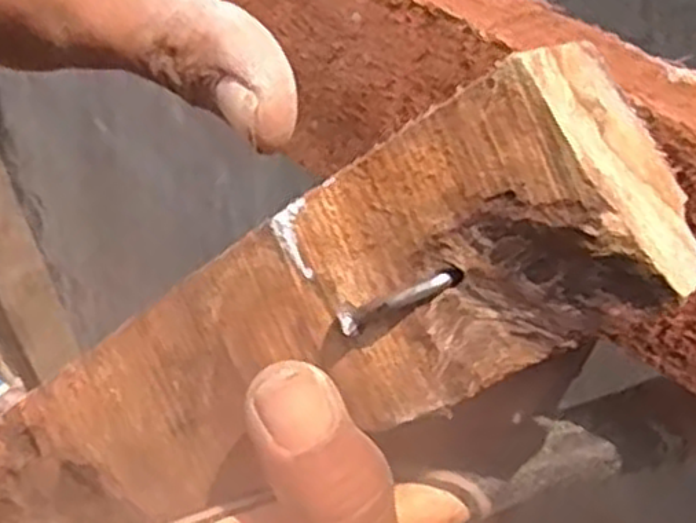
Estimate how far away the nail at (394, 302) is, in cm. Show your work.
Edges: (339, 326), (464, 277)
True size ~ 2.9 cm
Size in the image = sqrt((464 - 339)**2 + (326 - 277)**2) = 134 px
Focal length ~ 940 px
Distance from the camera = focal length * true size / size in the image = 940 * 2.9 / 134 = 20.3 cm
